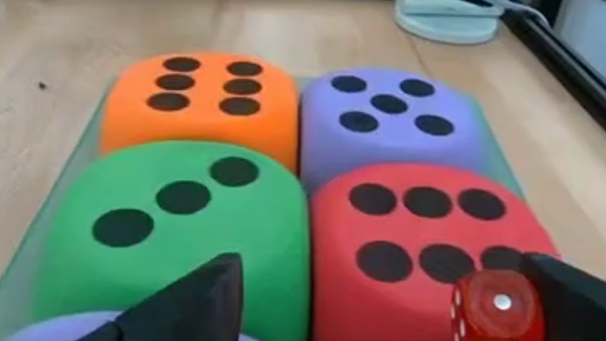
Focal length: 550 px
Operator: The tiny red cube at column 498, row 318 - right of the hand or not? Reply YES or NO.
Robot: YES
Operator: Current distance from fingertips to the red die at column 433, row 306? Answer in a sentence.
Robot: Right now, the red die at column 433, row 306 is 4.2 cm from the gripper tips.
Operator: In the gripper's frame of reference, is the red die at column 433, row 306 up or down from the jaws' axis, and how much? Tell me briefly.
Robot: Move 2.5 cm down.
